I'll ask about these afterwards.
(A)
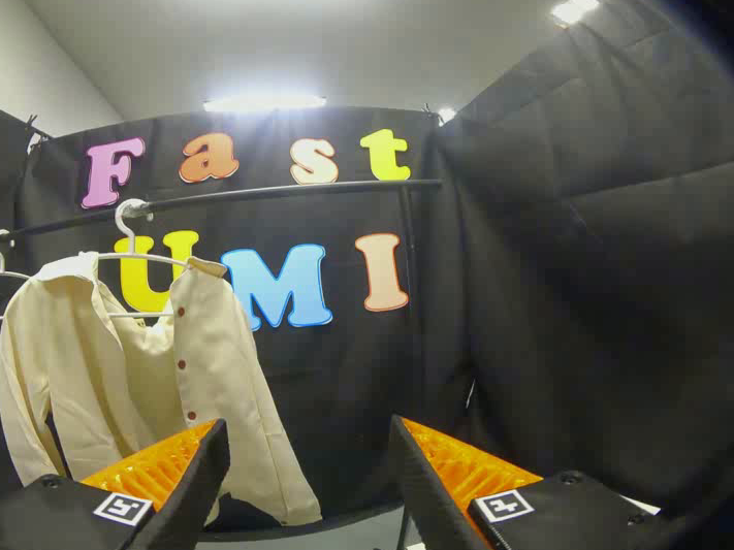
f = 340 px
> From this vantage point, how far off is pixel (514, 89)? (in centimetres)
Roughly 82.9 centimetres
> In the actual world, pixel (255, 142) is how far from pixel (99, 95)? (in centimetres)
Roughly 212.1 centimetres
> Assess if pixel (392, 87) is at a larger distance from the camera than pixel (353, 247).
Yes
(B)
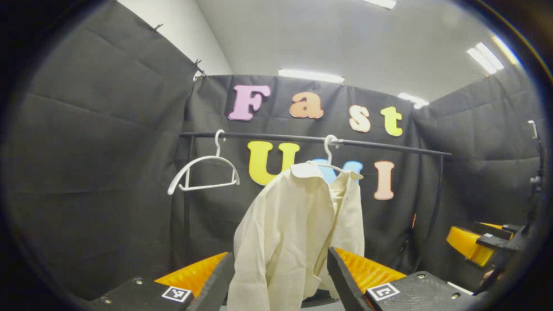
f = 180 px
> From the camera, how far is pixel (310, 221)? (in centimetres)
Roughly 43.1 centimetres
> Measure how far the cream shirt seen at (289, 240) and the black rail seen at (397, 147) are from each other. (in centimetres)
Roughly 45.5 centimetres
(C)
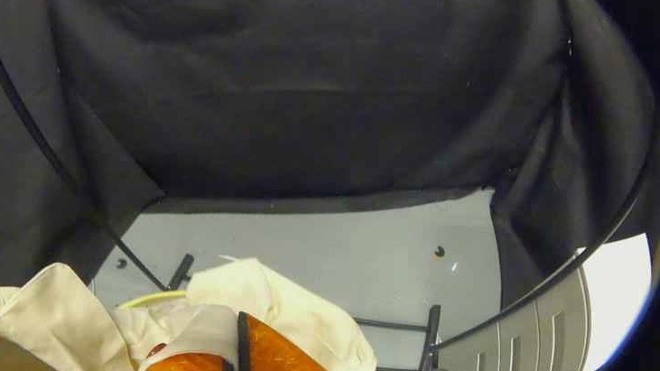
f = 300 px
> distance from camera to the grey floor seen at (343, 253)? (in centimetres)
Roughly 96.6 centimetres
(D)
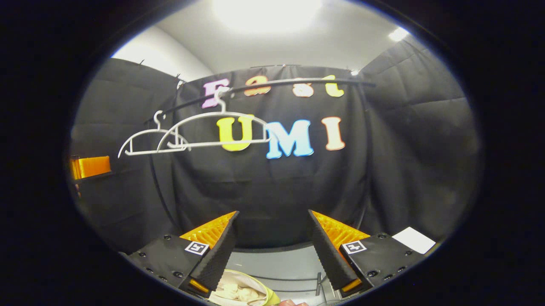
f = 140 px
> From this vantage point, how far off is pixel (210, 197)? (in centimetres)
Roughly 102.4 centimetres
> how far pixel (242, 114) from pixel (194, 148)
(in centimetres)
Roughly 53.1 centimetres
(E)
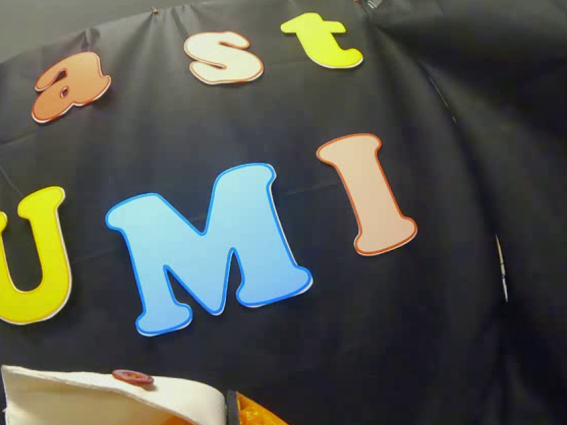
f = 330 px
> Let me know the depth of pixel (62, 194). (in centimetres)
Roughly 57.5 centimetres
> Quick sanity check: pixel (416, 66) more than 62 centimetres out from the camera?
Yes
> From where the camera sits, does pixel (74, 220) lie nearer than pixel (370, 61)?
Yes
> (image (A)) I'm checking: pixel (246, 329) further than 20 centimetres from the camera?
Yes
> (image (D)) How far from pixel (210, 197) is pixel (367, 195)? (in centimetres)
Roughly 135.1 centimetres
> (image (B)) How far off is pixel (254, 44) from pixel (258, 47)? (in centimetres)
Roughly 8.2 centimetres
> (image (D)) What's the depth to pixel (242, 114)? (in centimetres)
Roughly 105.2 centimetres
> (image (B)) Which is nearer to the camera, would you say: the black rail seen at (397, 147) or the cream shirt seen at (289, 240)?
The cream shirt
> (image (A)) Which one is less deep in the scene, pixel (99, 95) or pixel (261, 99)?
Pixel (99, 95)
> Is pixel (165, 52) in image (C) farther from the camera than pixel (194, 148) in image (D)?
No
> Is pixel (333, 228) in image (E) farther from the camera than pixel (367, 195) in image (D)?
No
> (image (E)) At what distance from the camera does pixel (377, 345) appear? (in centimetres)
Roughly 62.9 centimetres
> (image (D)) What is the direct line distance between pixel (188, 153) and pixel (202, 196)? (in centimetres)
Roughly 44.4 centimetres
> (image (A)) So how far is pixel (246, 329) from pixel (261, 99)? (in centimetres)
Roughly 283.6 centimetres
